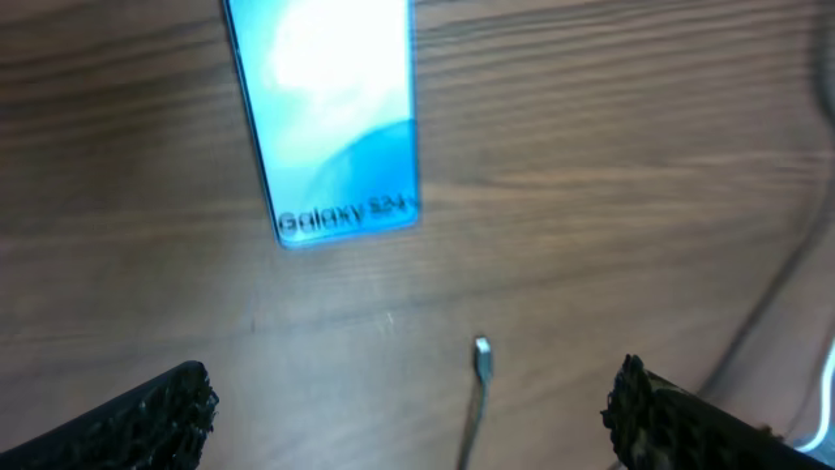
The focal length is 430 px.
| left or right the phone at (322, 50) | left |
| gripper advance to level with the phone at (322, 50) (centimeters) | 12.5 |
